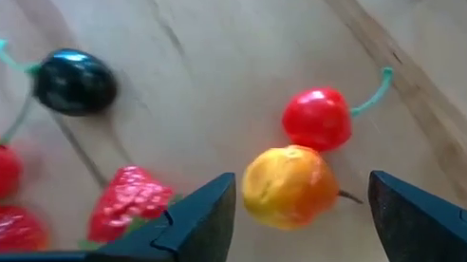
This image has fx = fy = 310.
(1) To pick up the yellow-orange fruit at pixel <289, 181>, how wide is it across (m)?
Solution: Approximately 0.030 meters.
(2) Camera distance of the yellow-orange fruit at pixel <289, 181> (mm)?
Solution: Approximately 99 millimeters.
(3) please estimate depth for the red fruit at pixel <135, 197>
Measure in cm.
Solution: Approximately 10.0 centimeters.
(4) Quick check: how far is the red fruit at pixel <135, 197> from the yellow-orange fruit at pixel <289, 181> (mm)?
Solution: Approximately 50 millimeters.
